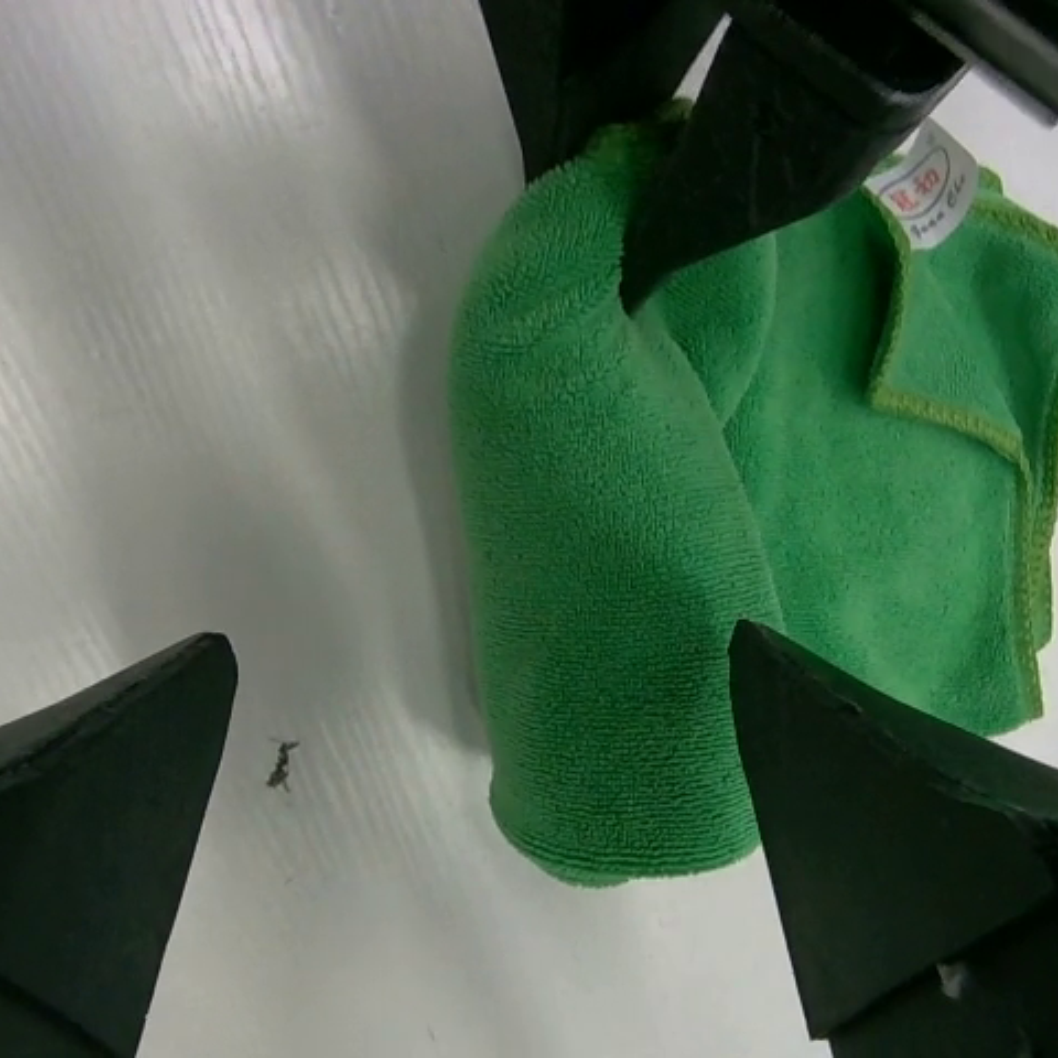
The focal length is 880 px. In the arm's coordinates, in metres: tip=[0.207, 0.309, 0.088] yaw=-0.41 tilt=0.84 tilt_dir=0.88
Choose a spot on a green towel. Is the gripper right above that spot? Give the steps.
Green towel: pixel (616, 554)
Where the gripper would land: (409, 596)
Error right in the image ≈ 0.027 m
Error up in the image ≈ 0.015 m
Image right, in the arm's axes = (cos(yaw), sin(yaw)) = (cos(-0.41), sin(-0.41)) = (0.917, -0.399)
Image up, in the arm's axes = (-sin(yaw), cos(yaw)) = (0.399, 0.917)
Move = error right * image right + error up * image up = 0.027 * (0.917, -0.399) + 0.015 * (0.399, 0.917) = (0.031, 0.003) m
New position = tip + move = (0.207, 0.309) + (0.031, 0.003) = (0.238, 0.312) m
Length of the move = sqrt(0.031^2 + 0.003^2) = 0.031 m
Lined up (within 0.02 m)? 0.031 >= 0.02, so no
